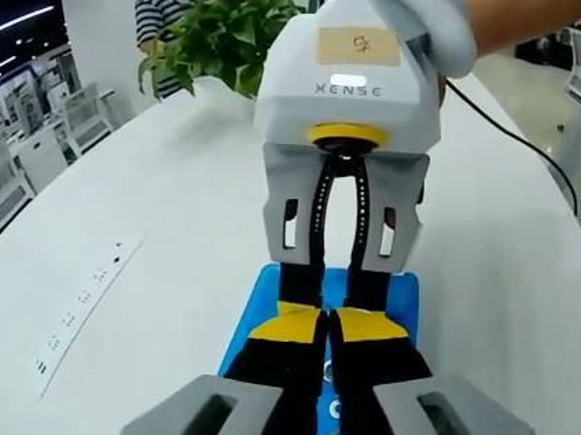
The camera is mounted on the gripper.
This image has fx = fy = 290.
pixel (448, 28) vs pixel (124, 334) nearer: Pixel (448, 28)
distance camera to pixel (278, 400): 5.8 centimetres
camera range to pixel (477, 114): 47.2 centimetres
